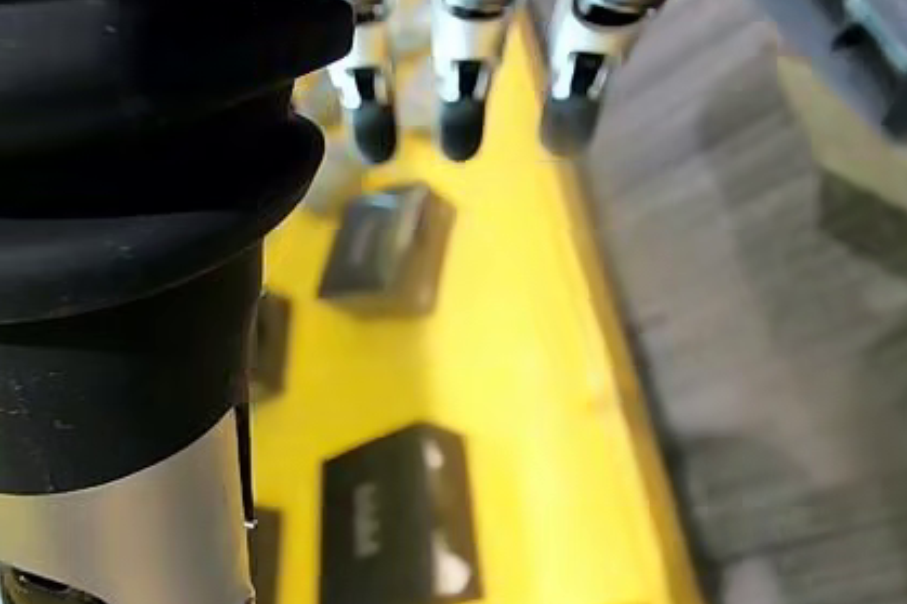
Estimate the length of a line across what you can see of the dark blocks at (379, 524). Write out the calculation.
Real size ≈ 11.7 cm
Edge pixels: (322, 531), (472, 513)
Apparent size = √((472 - 322)² + (531 - 513)²) = 151 px
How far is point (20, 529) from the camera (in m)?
0.067
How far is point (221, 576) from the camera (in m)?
0.081
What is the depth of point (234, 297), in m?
0.066
